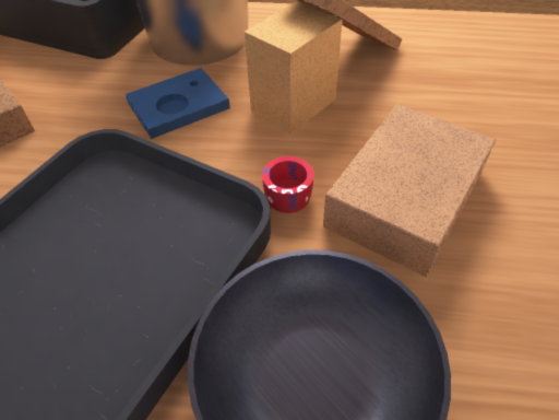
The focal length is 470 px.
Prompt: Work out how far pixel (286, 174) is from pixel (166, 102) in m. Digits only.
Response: 0.139

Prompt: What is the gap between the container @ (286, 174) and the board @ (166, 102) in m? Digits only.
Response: 0.094

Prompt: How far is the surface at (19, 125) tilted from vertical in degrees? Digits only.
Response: 0

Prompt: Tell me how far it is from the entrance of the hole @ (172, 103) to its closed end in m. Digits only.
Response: 0.007

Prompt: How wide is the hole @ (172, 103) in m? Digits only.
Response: 0.027

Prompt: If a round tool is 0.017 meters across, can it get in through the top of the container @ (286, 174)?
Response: Yes.

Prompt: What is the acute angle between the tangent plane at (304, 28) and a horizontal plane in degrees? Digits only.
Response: 0

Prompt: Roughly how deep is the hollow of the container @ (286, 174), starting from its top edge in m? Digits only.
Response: 0.017

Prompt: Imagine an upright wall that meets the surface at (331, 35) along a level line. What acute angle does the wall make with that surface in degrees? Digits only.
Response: 0

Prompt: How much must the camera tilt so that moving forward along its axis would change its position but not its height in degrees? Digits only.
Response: 50

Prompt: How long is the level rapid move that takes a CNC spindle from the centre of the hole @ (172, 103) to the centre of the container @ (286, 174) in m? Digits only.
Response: 0.135

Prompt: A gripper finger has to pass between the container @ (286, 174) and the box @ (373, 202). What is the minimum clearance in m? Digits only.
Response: 0.017

